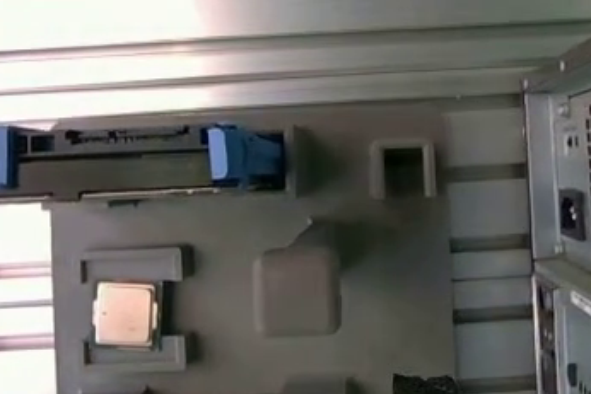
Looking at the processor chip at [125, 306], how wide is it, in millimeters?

Close to 34 mm.

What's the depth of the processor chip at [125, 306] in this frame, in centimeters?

It's 35.4 cm away.

